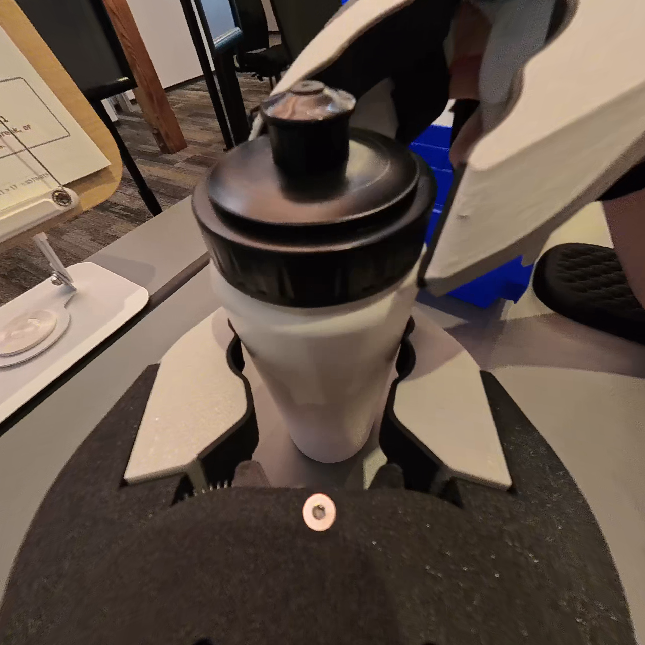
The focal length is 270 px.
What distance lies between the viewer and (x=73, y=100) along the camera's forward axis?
0.229 metres

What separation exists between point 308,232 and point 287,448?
210 mm

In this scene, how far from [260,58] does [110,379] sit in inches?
122.55

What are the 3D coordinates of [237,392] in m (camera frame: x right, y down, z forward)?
(-0.025, 0.020, 0.078)

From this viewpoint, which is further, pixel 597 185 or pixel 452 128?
pixel 452 128

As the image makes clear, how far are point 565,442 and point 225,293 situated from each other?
28.2 centimetres

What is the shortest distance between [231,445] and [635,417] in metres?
0.327

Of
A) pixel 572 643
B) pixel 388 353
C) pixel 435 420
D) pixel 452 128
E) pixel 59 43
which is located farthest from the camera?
pixel 59 43

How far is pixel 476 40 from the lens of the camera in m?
0.101

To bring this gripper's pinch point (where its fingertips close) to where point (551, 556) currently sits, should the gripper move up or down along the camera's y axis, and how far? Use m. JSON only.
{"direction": "down", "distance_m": 0.049}

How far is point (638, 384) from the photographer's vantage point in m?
0.241

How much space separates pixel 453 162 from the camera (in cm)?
13.2

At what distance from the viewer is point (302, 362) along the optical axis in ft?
0.277

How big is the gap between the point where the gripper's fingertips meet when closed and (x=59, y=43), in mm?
844

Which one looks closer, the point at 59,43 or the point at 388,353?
the point at 388,353

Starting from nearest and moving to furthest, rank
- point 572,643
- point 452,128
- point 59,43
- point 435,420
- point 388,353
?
point 572,643 → point 435,420 → point 388,353 → point 452,128 → point 59,43

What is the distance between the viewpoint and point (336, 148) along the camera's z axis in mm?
62

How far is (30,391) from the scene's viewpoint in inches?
10.37

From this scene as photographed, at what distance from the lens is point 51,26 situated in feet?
1.701

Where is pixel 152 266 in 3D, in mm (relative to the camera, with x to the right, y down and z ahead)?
(-240, -79, 380)

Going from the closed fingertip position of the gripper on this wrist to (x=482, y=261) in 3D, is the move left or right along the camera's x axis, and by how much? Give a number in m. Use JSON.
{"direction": "right", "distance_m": 0.031}

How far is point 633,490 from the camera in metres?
0.194

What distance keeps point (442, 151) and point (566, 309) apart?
26.0 cm

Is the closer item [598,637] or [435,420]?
[598,637]

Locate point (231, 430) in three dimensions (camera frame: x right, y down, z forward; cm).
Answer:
(-2.3, 2.7, 6.8)

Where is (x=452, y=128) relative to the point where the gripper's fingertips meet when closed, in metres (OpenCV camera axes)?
(0.072, -0.097, 0.002)

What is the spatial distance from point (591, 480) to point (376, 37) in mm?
298
